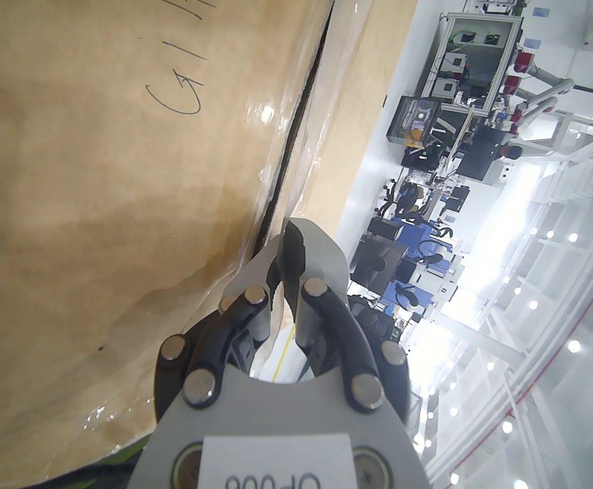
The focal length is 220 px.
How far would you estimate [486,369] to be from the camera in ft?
15.277

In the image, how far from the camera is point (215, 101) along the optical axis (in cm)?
8.5

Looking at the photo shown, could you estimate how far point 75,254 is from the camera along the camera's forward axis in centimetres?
7.1

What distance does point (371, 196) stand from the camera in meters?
3.008

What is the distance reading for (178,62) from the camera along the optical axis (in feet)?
0.231

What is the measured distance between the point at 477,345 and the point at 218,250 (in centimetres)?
681.7

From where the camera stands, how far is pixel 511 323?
15.915 ft

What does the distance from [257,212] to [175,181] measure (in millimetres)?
43

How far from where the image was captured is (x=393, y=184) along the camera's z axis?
11.785 feet

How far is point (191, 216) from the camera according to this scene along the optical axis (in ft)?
0.308

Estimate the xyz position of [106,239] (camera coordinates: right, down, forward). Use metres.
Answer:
(-0.063, 0.001, 0.076)

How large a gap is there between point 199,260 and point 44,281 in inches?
2.05

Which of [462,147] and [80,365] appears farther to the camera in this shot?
[462,147]

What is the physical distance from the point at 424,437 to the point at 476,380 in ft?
6.537

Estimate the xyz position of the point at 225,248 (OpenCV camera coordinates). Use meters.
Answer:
(-0.031, 0.006, 0.112)

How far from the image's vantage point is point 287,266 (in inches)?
4.08

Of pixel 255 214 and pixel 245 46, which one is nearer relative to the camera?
pixel 245 46

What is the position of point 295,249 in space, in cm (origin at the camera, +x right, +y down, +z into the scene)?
(0.3, 0.6, 10.1)

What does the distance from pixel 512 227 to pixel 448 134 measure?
4.240 metres

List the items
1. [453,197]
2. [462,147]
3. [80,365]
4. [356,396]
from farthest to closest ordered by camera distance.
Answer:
[453,197] → [462,147] → [80,365] → [356,396]

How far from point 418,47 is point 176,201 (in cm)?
322.6

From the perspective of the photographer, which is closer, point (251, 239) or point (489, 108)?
point (251, 239)

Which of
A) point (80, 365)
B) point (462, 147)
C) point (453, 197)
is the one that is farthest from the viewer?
point (453, 197)
